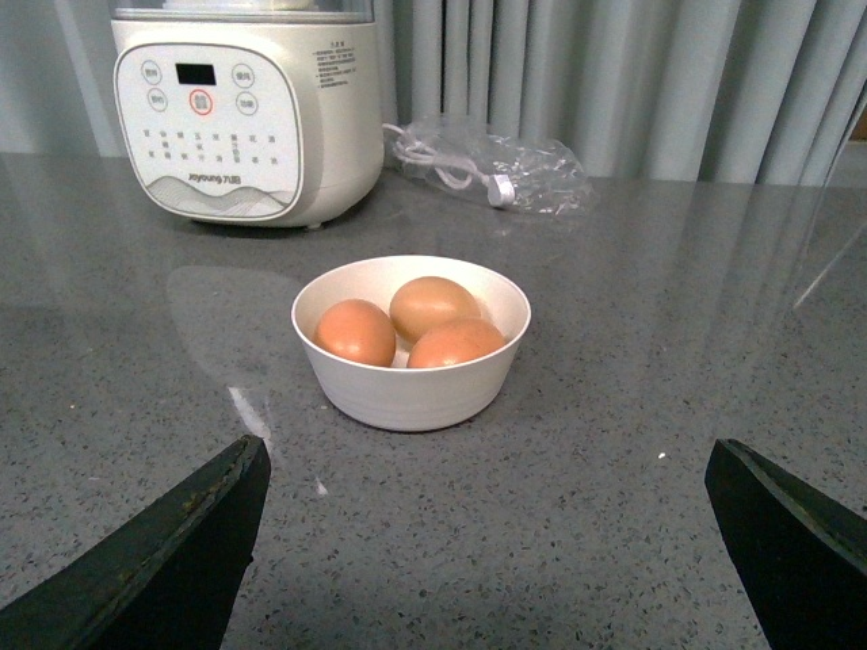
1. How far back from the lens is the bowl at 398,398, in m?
0.236 meters.
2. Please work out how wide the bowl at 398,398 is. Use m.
0.097 meters.
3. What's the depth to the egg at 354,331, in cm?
26.3 centimeters.
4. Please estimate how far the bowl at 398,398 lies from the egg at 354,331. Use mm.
46 millimeters.
